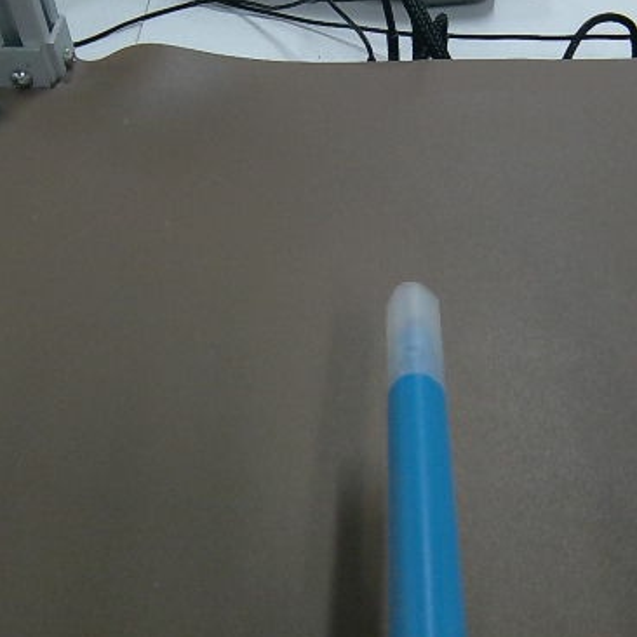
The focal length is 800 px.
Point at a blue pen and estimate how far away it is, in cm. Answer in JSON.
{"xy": [427, 601], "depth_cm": 15.9}
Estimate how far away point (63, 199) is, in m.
0.347
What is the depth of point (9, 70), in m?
0.385
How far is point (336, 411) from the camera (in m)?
0.275
